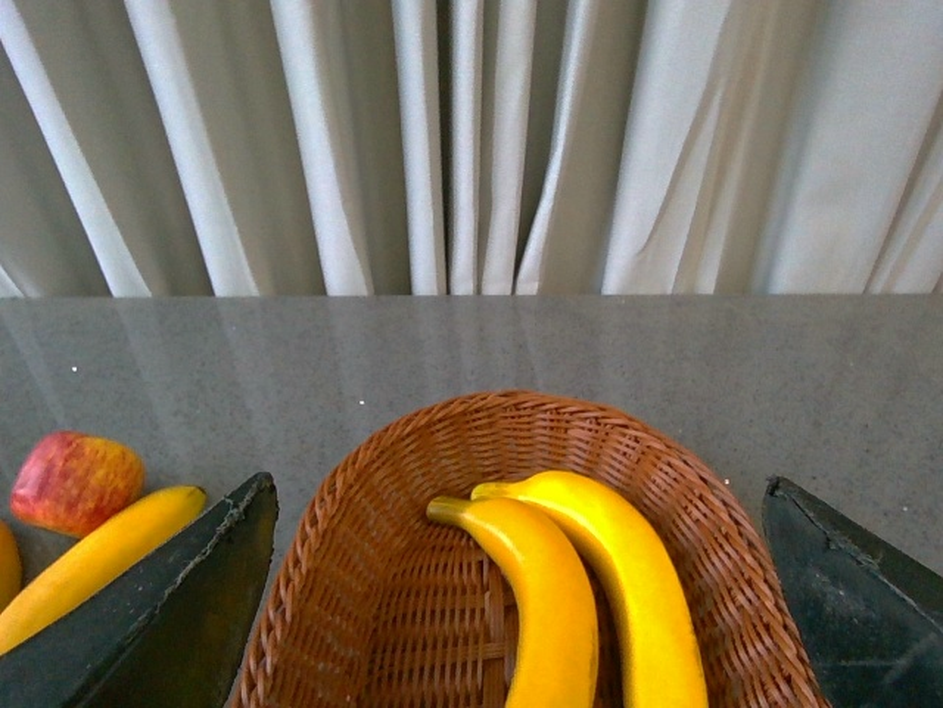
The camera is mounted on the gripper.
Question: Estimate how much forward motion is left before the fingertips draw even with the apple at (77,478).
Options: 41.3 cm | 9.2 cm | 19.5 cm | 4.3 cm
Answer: 19.5 cm

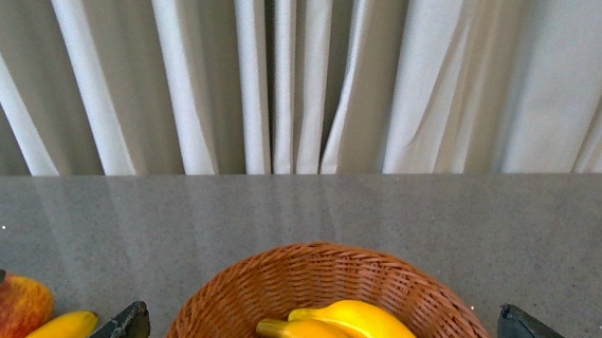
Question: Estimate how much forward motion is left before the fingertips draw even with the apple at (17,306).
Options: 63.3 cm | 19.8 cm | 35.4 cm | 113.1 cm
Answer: 19.8 cm

